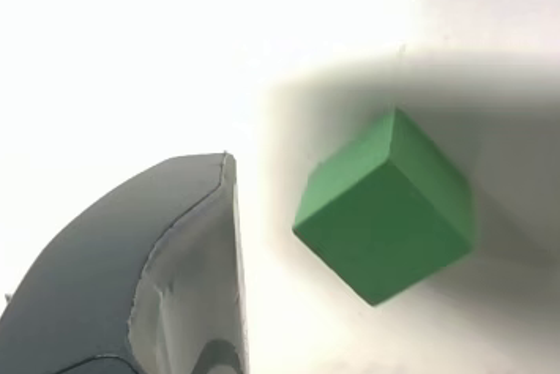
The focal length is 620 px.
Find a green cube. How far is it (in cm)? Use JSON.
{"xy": [384, 215], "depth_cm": 18.6}
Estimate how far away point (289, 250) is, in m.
0.25
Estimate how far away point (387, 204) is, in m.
0.18
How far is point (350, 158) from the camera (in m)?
0.20
